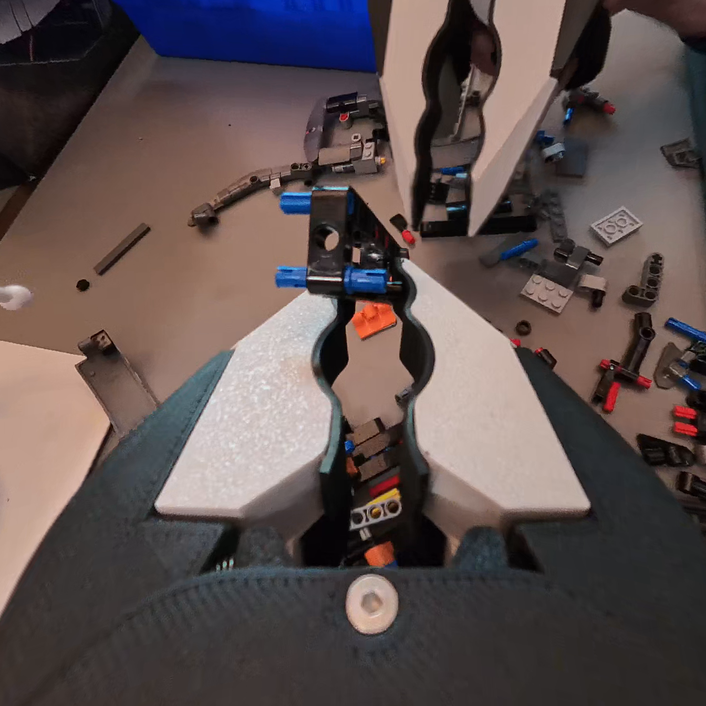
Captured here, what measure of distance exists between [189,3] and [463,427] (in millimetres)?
423

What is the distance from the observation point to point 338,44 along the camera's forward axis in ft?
1.034

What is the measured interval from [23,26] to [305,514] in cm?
46.9

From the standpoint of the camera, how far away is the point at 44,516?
0.252 m

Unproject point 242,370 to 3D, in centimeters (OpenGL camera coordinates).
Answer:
(-2.3, -0.3, -9.1)

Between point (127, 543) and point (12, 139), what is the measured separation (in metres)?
0.428

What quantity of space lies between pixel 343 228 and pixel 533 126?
0.114m

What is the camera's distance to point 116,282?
0.308m

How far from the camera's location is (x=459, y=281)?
0.818ft

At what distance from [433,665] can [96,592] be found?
0.140ft

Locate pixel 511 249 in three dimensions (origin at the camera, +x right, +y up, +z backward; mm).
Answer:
(95, 62, -240)

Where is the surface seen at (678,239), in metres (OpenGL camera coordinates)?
(0.189, 0.066, -0.227)

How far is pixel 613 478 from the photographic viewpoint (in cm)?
6.7

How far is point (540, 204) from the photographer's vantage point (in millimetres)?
248

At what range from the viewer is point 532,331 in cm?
22.9

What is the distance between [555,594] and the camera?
0.052 metres

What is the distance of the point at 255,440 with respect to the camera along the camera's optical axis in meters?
0.077
